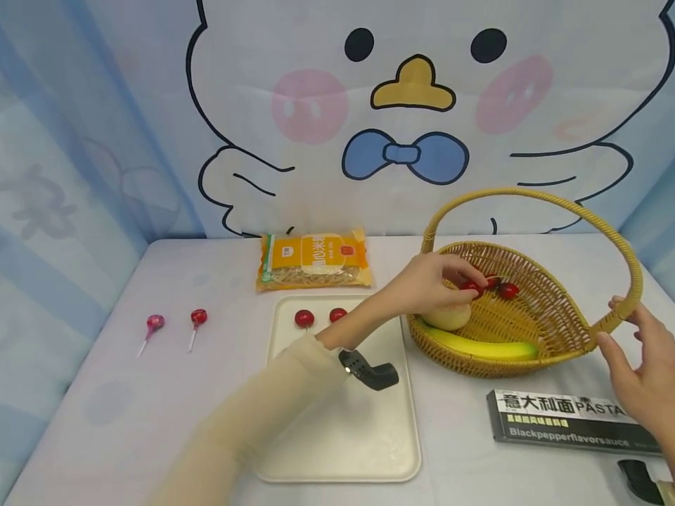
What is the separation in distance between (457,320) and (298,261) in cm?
30.0

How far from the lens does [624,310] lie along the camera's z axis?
0.386 m

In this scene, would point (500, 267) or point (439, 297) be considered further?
point (500, 267)

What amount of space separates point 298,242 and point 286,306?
14.6cm

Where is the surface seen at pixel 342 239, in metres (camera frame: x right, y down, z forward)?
(0.010, -0.029, 0.688)

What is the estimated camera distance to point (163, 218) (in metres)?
0.735

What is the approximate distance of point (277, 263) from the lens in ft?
2.124

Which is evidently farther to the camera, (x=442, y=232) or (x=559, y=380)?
(x=442, y=232)

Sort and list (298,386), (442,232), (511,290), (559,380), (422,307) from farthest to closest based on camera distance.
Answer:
(442,232)
(511,290)
(559,380)
(422,307)
(298,386)

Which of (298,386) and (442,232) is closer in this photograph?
(298,386)

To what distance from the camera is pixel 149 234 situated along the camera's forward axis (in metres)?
0.736

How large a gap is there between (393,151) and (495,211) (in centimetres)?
27.2

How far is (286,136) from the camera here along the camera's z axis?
537 mm

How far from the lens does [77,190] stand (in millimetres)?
523

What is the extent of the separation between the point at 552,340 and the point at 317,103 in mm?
540

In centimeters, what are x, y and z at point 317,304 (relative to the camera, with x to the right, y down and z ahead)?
(-3.5, 10.1, 59.8)

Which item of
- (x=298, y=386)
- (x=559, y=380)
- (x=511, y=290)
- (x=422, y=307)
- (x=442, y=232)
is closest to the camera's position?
(x=298, y=386)

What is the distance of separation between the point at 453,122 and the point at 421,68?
0.318ft

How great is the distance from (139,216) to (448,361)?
649 millimetres

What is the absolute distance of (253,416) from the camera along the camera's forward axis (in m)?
0.340

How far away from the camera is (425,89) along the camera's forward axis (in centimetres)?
50.8

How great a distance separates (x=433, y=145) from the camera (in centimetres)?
57.2

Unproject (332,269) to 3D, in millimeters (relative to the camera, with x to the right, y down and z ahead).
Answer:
(-8, 33, 631)
